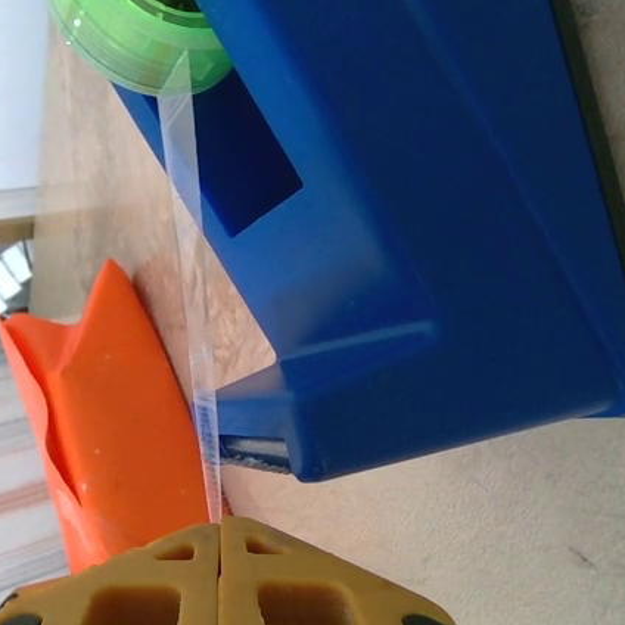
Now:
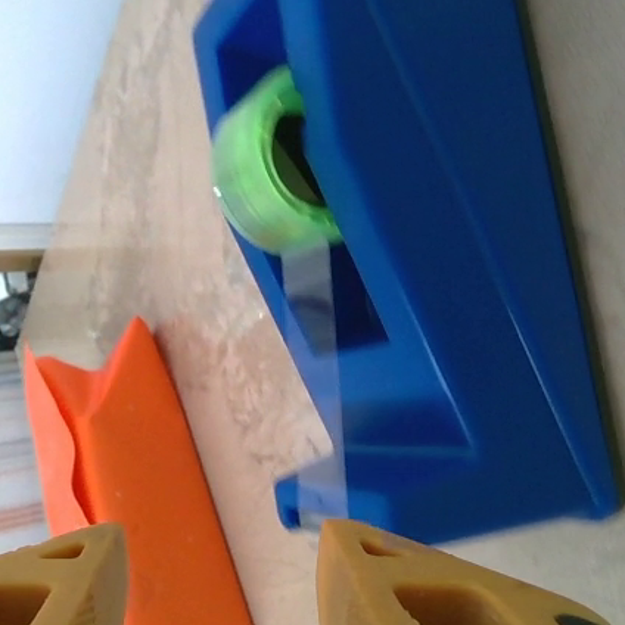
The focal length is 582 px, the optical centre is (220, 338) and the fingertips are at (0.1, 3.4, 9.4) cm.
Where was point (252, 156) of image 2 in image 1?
out of view
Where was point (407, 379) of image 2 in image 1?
[339, 240]
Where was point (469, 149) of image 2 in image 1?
out of view
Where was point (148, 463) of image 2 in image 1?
[129, 416]
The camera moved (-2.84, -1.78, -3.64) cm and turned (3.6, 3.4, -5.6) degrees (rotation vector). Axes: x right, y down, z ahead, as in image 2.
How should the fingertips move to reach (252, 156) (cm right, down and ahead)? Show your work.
Match in image 1: out of view, so can't triangulate
Estimated depth ≈ 12.7 cm
Right of the camera = (x − centre x) × depth ÷ focal length = (252 − 220) × 12.7 ÷ 582 = 0.7 cm
Down from the camera = (y − centre y) × depth ÷ focal length = (156 − 338) × 12.7 ÷ 582 = -4.0 cm
From the fingertips = (right, down, depth) − fingertips = (0.7, -4.0, 12.7) − (0.1, 3.4, 9.4) = (0.6, -7.4, 3.3) cm
If I closed now, would that point be between the fingertips? no
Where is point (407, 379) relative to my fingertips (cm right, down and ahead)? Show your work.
Match in image 1: (339, 240)
Lens distortion: small
Without the rotation = (339, 240) rotated by (-3.6, -3.4, 5.6) degrees = (310, 288)
Parallax in x = 310 − 407 = -97 px
Pixels from centre = 310 − 220 = 90 px
Depth = (focal length × move right − pixels from centre × move ahead) ÷ parallax = (582 × (-2.84) − 90 × (-3.64)) ÷ (-97) = (-1652.88 − (-327.6)) ÷ (-97) = -1325.28 ÷ (-97) = 13.7 cm
Right of the camera = (x − centre x) × depth ÷ focal length = (407 − 220) × 13.7 ÷ 582 = 4.4 cm
Down from the camera = (y − centre y) × depth ÷ focal length = (379 − 338) × 13.7 ÷ 582 = 1.0 cm
From the fingertips = (right, down, depth) − fingertips = (4.4, 1.0, 13.7) − (0.1, 3.4, 9.4) = (4.3, -2.4, 4.3) cm
If I closed now, would that point be between the fingertips? no
